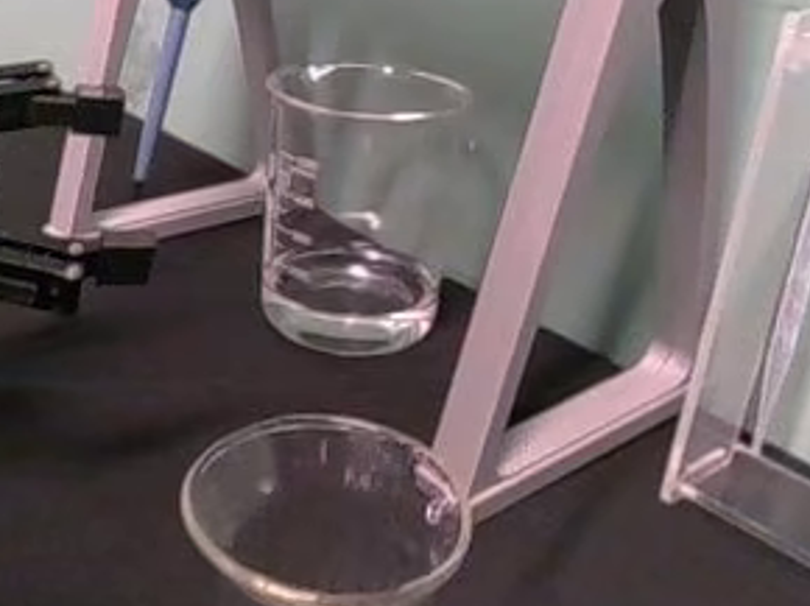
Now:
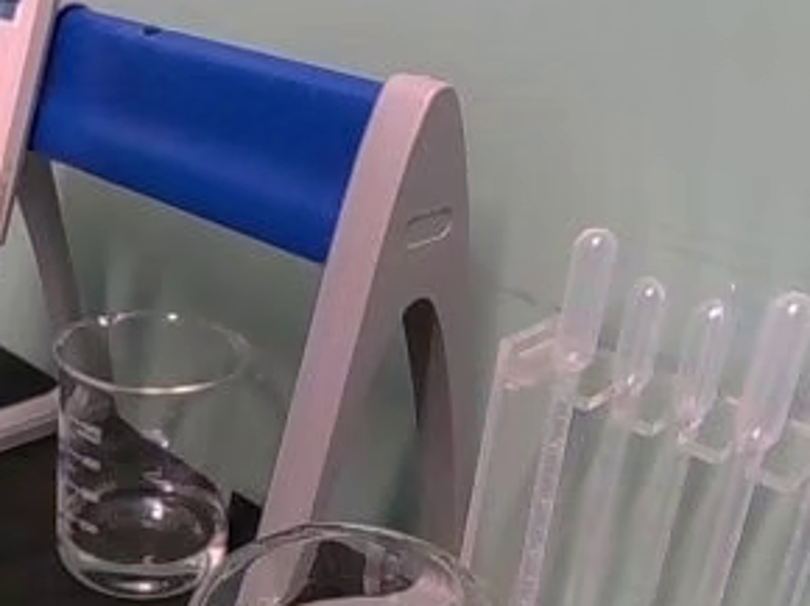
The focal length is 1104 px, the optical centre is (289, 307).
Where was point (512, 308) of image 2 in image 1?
[778, 26]
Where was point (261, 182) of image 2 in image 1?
out of view
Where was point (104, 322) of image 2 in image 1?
[314, 72]
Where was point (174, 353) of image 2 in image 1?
[388, 105]
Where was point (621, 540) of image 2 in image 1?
out of view
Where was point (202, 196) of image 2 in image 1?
out of view
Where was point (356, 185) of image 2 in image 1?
out of view
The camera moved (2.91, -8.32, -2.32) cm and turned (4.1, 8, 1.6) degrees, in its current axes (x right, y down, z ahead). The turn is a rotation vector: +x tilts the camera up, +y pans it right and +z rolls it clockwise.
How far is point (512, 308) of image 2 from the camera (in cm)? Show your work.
In image 1: (778, 26)
Lens distortion: small
Corrected for the turn = (778, 26) rotated by (-4.1, -8, -1.6) degrees = (591, 110)
Shift in y = 110 - 308 = -198 px
Pixels from centre = 110 - 307 = -197 px
Depth = (focal length * move down - pixels from centre * move ahead) / shift = (1104 * (-8.32) - (-197) * (-2.32)) / (-198) = (-9185.28 - 457.04) / (-198) = -9642.32 / (-198) = 48.7 cm
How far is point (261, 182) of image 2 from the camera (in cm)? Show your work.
In image 1: out of view, so can't triangulate
Estimated depth ≈ 42.0 cm
